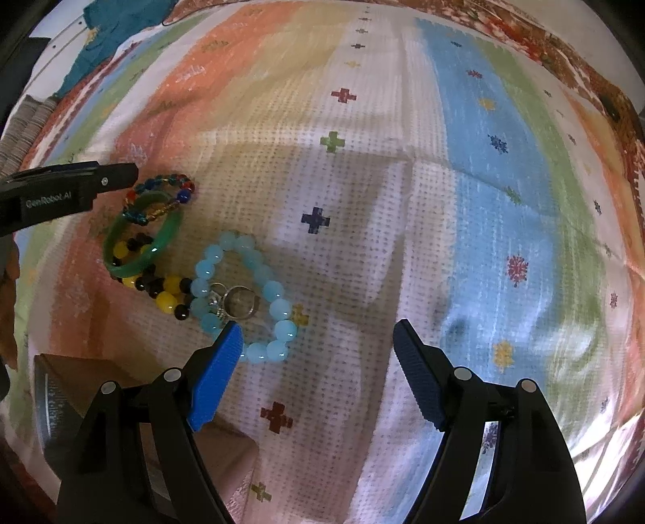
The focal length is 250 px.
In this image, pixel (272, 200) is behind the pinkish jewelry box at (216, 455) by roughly 5.8 centimetres.
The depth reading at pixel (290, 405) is 11.7 centimetres.
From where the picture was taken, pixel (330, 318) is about 12.7 centimetres away.
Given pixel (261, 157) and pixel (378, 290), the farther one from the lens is pixel (261, 157).
